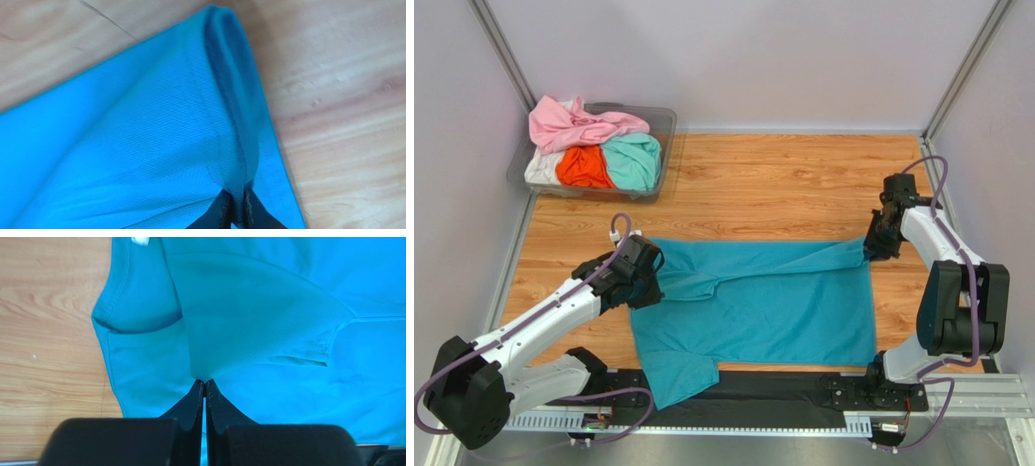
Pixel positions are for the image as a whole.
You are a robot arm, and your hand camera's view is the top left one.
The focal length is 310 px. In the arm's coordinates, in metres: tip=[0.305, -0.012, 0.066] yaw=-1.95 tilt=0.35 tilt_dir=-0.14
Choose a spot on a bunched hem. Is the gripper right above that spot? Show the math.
Bunched hem: at (226, 92)
Going straight down, the gripper lands at: (246, 140)
Gap right in the picture ≈ -0.009 m
Gap up in the picture ≈ 0.038 m
Picture right, in the arm's axes = (cos(yaw), sin(yaw)) = (cos(-1.95), sin(-1.95)) = (-0.370, -0.929)
Picture up, in the arm's axes = (-sin(yaw), cos(yaw)) = (0.929, -0.370)
Move = gap right × picture right + gap up × picture up = -0.009 × (-0.370, -0.929) + 0.038 × (0.929, -0.370) = (0.039, -0.006) m
Goal = tip + move = (0.305, -0.012) + (0.039, -0.006) = (0.344, -0.018) m
Length of the move = √(0.039² + (-0.006)²) = 0.039 m
Lined up (within 0.02 m)? 0.039 ≥ 0.02, so no
